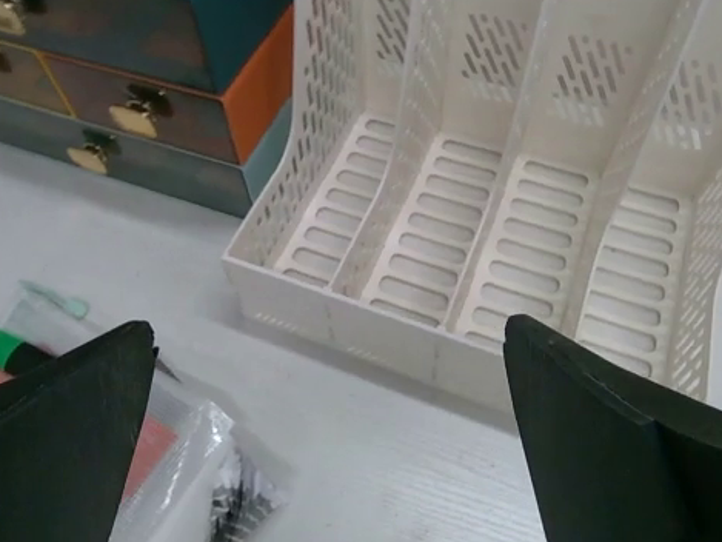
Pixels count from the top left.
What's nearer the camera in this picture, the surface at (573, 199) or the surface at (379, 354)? surface at (379, 354)
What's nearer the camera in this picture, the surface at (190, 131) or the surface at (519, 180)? surface at (190, 131)
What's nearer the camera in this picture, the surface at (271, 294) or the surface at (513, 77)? surface at (271, 294)
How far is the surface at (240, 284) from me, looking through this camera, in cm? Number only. 44.6
